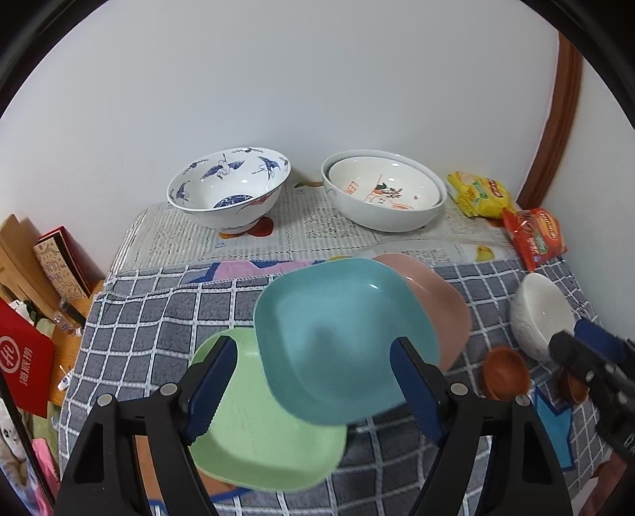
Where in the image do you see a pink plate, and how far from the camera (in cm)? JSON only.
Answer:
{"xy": [441, 306], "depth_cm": 25.3}

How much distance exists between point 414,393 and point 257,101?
1.386 ft

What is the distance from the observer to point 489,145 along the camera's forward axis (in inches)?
15.54

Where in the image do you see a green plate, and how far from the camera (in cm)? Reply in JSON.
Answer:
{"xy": [258, 441], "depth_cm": 17.3}

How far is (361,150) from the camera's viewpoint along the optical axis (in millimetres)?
392

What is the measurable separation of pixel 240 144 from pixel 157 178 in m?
0.18

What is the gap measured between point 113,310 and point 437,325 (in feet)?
1.35

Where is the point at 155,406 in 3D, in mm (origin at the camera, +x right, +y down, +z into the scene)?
(-49, 40, 56)

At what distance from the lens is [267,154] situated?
0.35m

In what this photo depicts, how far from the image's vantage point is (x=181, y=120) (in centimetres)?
30.7

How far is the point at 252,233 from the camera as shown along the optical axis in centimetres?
34.4

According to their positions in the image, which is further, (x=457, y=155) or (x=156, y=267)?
(x=457, y=155)

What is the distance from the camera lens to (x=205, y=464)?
141mm

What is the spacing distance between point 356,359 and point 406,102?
0.43 meters

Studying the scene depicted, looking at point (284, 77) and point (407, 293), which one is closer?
point (407, 293)

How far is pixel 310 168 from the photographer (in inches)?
16.50

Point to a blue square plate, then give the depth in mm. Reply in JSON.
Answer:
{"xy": [341, 337], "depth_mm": 211}

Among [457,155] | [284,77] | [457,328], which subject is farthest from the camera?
[457,155]

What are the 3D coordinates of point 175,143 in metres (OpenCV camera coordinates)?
(-0.244, -0.234, 0.333)

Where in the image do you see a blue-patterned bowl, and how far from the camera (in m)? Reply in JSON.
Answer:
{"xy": [228, 194], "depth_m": 0.375}

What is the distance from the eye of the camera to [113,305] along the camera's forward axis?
25.3 centimetres
